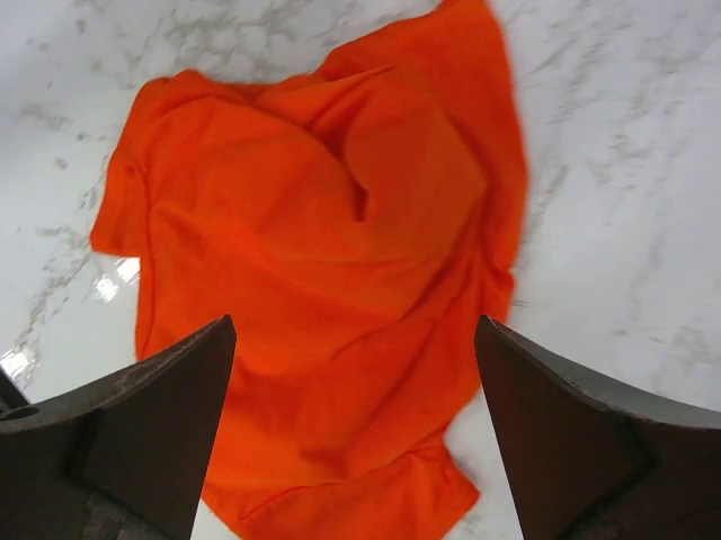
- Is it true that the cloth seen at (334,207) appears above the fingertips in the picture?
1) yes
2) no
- 1)
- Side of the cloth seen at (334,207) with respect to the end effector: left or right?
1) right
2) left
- 2)
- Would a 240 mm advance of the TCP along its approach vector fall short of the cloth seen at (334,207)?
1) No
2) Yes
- 1)
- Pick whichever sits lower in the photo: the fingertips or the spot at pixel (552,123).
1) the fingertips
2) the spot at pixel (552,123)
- 1)
